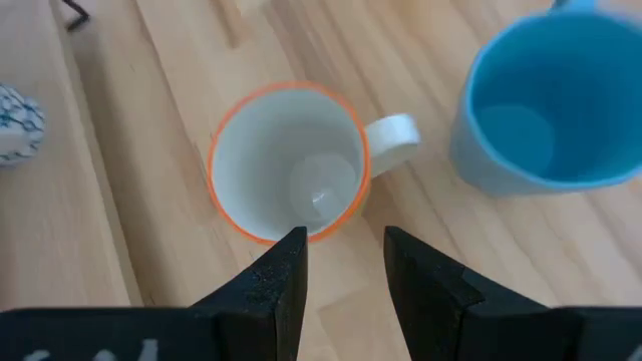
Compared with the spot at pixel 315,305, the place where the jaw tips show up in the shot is higher.
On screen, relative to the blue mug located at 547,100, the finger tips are lower.
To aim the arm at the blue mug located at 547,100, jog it 140 mm right and 32 mm up.
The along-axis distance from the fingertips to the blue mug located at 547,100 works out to 124 mm.
